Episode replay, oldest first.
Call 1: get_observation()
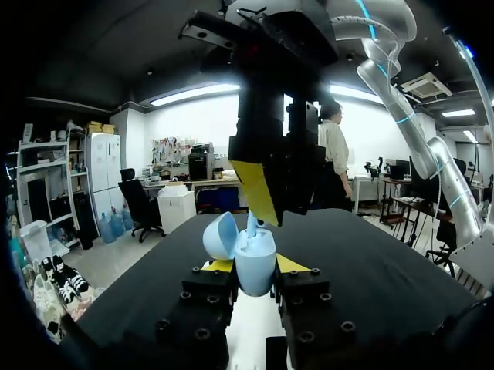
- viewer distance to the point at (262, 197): 8.7 cm
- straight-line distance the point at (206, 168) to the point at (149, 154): 175.6 cm
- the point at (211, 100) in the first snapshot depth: 291.2 cm
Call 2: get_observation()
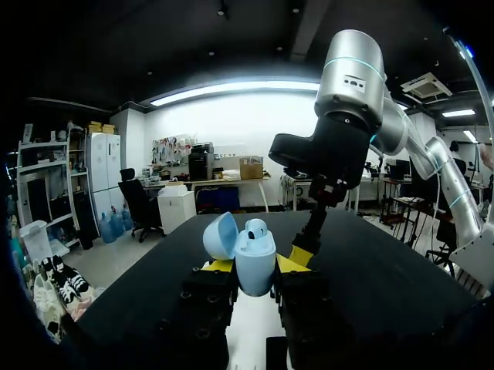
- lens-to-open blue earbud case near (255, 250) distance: 9.1 cm
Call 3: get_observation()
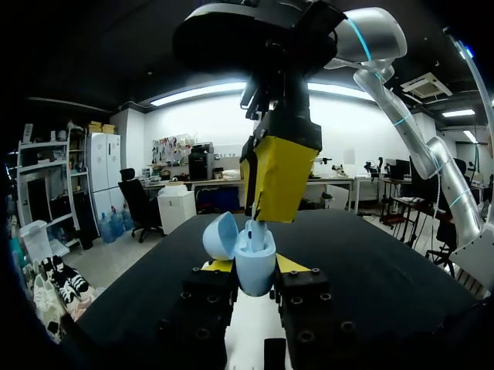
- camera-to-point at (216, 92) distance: 288.4 cm
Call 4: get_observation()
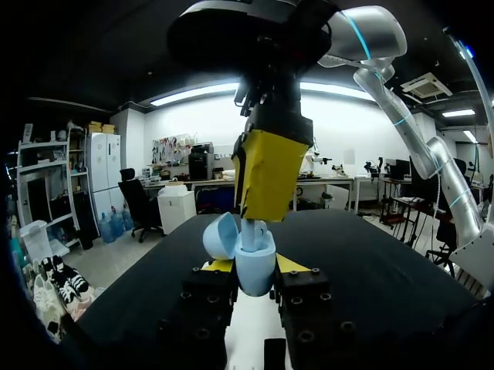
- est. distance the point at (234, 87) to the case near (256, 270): 310.8 cm
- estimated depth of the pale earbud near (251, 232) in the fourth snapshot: 9.0 cm
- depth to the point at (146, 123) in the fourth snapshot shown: 300.7 cm
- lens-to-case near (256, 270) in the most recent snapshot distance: 8.8 cm
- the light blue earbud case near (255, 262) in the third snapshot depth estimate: 8.4 cm
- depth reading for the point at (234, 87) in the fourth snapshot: 244.6 cm
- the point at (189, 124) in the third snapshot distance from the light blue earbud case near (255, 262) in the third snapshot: 357.2 cm
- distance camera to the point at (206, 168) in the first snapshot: 262.6 cm
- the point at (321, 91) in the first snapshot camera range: 9.1 cm
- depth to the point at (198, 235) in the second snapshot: 47.8 cm
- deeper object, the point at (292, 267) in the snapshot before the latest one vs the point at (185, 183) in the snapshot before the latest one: the point at (185, 183) in the snapshot before the latest one
